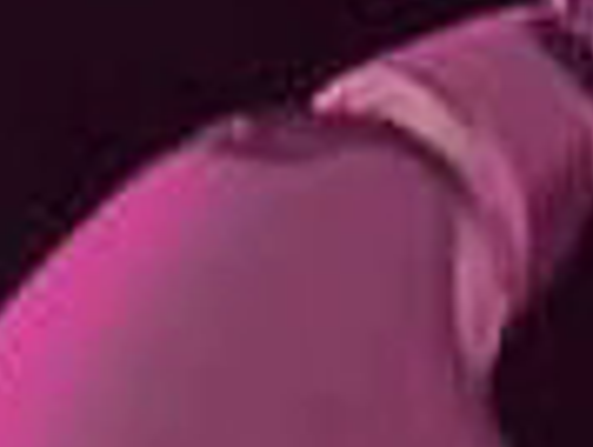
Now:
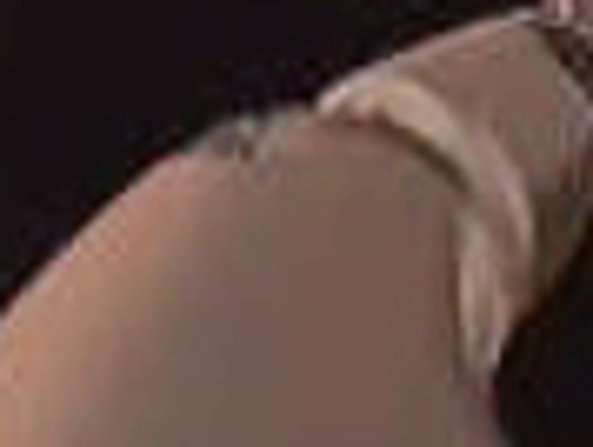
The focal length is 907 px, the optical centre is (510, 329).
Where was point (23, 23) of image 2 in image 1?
[36, 24]
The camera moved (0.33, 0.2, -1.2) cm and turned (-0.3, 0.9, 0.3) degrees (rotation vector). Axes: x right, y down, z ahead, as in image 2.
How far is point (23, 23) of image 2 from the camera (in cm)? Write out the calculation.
Same point in image 1: (36, 24)
Lens distortion: too large to triangulate
Depth by eye ≈ 96.5 cm
